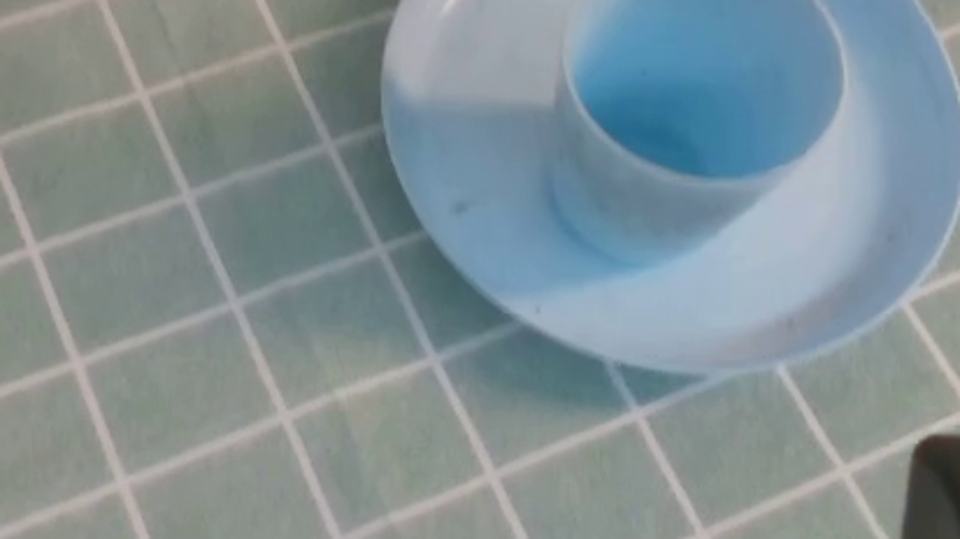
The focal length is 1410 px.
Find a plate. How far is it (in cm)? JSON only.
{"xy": [473, 105], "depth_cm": 45.7}
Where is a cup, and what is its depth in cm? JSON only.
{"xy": [693, 121], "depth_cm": 44.7}
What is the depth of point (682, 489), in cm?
41.9
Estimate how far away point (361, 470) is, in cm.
41.5
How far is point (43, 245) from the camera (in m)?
0.44
